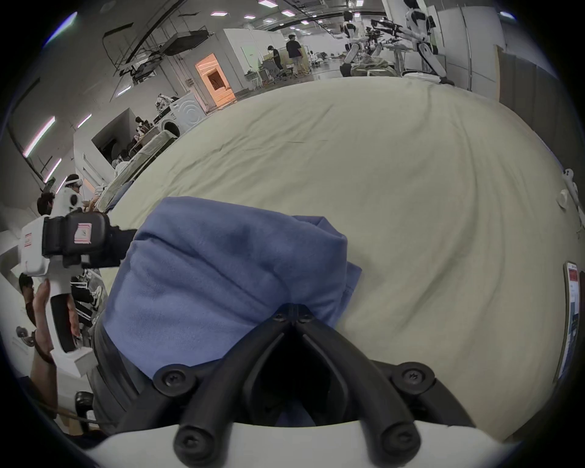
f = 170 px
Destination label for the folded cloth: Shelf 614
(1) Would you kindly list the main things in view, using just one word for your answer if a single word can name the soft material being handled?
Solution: Fabric
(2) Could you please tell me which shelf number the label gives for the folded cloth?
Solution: Shelf 614
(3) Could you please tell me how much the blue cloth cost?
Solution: I'm afraid the photo can't show how much the blue cloth cost.
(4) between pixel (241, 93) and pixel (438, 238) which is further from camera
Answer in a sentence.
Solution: Pixel (241, 93) is deeper.
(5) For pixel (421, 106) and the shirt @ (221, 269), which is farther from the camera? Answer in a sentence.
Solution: Pixel (421, 106) is the more distant one.
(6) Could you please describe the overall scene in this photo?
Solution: A dark gripper is at a folded piece of blue fabric on a wide surface covered with a pale, wrinkled cloth. A hand-held device is visible at the left, and the background is a large indoor workspace with ceiling lights, people and robotic equipment.
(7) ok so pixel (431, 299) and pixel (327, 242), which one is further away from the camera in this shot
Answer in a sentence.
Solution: That's pixel (327, 242).
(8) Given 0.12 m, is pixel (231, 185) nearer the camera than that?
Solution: No
